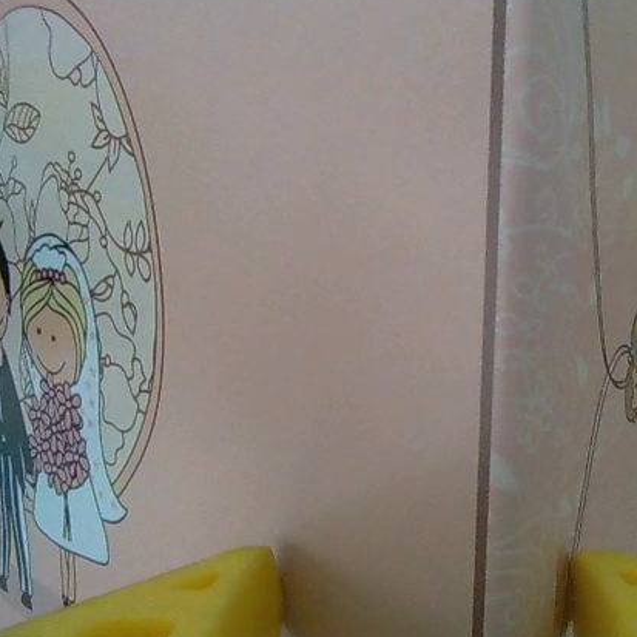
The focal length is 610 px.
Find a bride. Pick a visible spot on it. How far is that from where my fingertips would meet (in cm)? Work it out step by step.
Where the fingertips would meet: at (418, 579), depth ≈ 9.3 cm
Bride: at (74, 502), depth ≈ 12.8 cm
Forward = object depth − fingertip depth = 12.8 − 9.3 = 3.5 cm
Right of the fingertips ≈ -7.2 cm
Down from the fingertips ≈ -0.3 cm
Total distance = √(forward² + right² + down²) = √(3.5² + (-7.2)² + (-0.3)²) = 8.0 cm
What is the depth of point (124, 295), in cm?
10.8
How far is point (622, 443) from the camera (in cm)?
10.2
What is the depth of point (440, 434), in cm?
7.1
